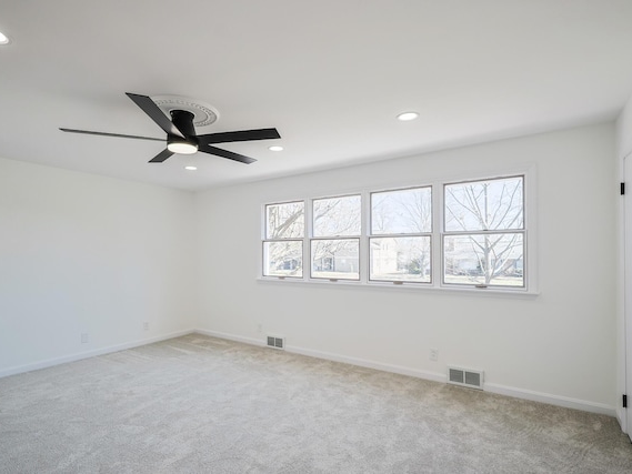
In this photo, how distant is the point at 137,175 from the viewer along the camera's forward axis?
15.8 feet

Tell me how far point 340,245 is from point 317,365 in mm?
1546

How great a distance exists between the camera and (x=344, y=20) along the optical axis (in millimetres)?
1653

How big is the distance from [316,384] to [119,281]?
10.9ft

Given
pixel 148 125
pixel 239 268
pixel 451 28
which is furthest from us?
pixel 239 268

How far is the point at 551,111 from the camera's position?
2.80 meters

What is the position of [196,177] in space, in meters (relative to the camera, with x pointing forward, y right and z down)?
(4.93, -1.73, -0.86)

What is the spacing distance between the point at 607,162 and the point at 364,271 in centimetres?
251

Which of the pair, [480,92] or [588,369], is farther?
[588,369]

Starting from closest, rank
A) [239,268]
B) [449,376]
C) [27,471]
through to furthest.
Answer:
[27,471]
[449,376]
[239,268]

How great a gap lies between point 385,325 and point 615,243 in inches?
89.1

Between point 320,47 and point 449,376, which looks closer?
point 320,47

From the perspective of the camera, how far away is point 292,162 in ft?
13.8

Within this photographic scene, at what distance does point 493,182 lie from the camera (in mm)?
3634

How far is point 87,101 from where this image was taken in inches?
95.2

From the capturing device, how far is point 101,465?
7.33 feet

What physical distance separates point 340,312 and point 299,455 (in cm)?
219

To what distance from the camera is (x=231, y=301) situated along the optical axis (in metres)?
5.58

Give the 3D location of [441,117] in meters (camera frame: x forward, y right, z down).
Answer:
(2.87, 1.02, -0.98)

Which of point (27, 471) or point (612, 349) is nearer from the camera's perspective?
point (27, 471)

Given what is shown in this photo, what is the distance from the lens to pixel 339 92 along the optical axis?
2400mm

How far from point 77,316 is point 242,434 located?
10.6 feet

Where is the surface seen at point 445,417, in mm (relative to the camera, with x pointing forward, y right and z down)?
(2958, 1091, 1526)
